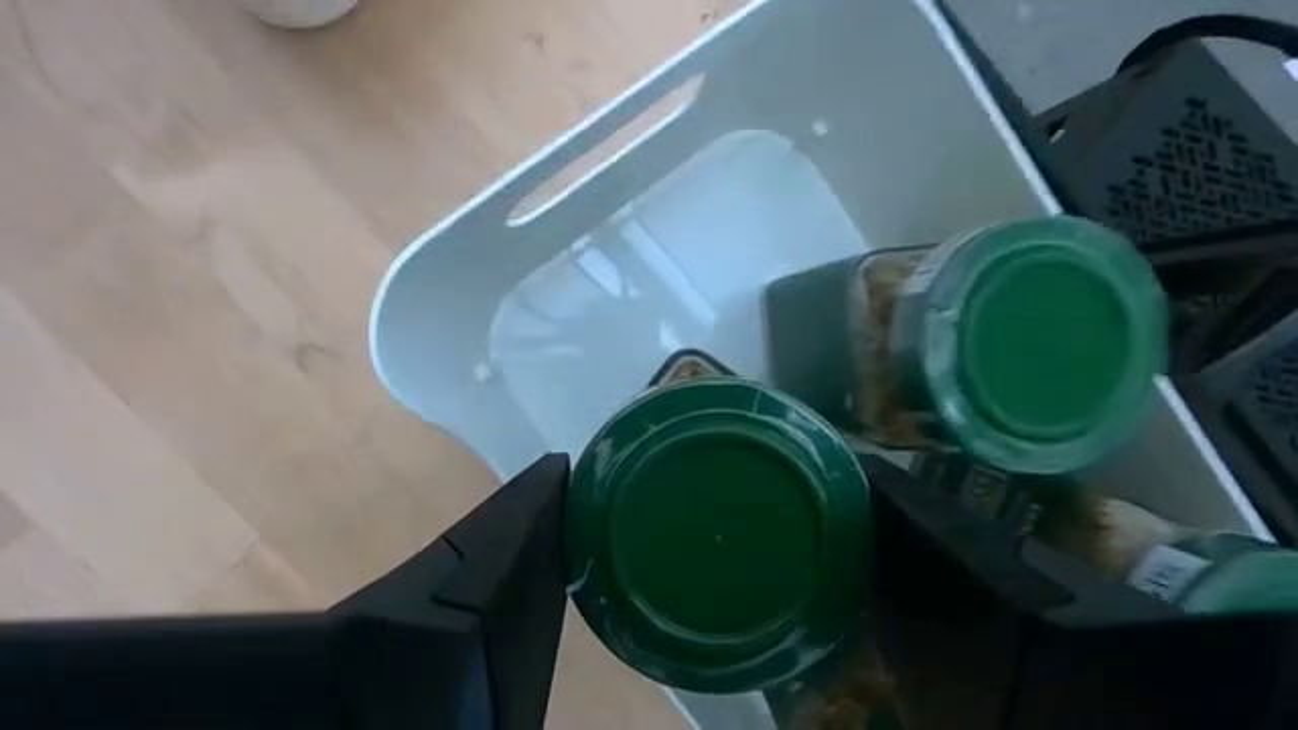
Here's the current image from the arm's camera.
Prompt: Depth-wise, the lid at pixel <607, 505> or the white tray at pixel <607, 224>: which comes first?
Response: The lid

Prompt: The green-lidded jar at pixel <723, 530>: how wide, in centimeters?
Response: 4.1cm

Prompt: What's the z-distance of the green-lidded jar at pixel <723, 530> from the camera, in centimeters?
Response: 8.7cm

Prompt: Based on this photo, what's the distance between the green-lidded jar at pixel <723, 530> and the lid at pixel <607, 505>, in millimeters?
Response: 16mm

